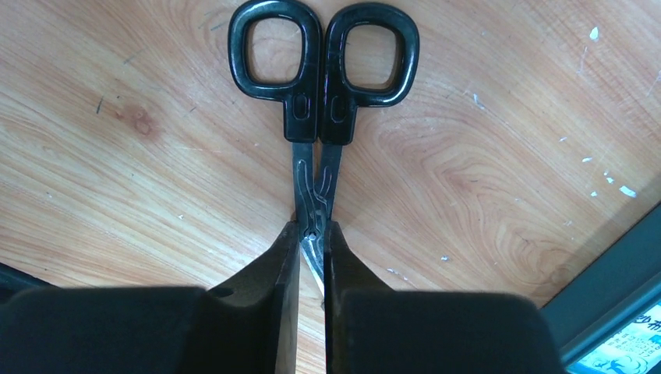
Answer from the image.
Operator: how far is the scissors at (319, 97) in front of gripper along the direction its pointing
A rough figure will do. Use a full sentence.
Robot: The remaining forward travel before the fingers are even with the scissors at (319, 97) is 2 cm.
